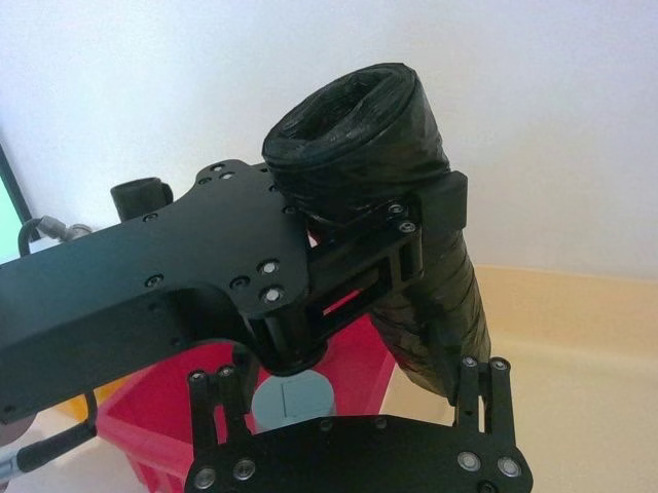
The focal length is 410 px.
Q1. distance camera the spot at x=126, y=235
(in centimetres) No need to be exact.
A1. About 12 cm.

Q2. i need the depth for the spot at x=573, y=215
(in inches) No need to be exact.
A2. Depth: 15 in.

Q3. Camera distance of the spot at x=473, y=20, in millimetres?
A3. The depth is 348 mm.

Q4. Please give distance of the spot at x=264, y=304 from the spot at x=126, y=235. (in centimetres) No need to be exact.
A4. ~6 cm

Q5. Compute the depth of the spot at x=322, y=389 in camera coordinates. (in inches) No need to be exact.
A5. It's about 10 in away.

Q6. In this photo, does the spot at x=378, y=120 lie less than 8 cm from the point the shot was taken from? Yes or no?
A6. No

